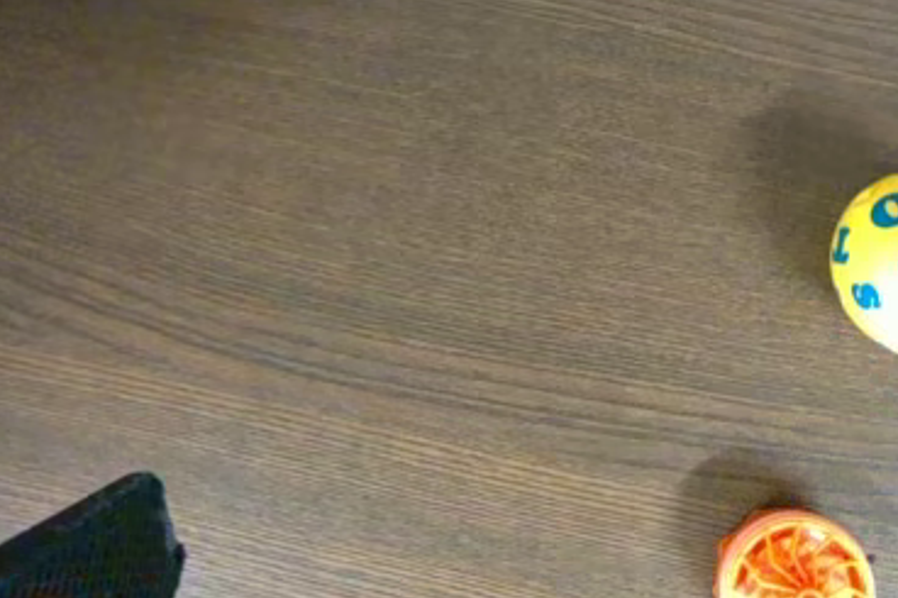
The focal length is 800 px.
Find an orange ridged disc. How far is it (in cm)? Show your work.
Location: (791, 582)
Endpoints: (716, 590), (874, 590)
Size in the image = 874 - 716 = 158 px
Physical size ≈ 5.3 cm
Distance = focal length * physical size / size in the image = 800 * 5.3 / 158 = 26.8 cm
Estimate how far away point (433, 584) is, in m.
0.29
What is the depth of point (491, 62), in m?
0.33
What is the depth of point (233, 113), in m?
0.33
